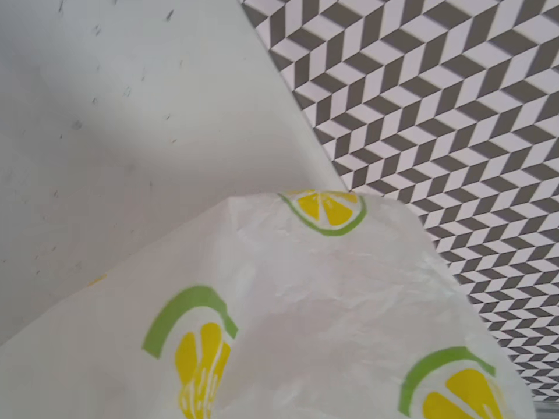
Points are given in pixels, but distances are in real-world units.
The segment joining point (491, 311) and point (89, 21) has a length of 631mm.
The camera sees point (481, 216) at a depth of 530mm.
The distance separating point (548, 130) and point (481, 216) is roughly 113mm.
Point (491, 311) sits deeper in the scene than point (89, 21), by 372mm.
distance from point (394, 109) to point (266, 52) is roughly 147mm
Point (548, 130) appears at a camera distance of 454mm.
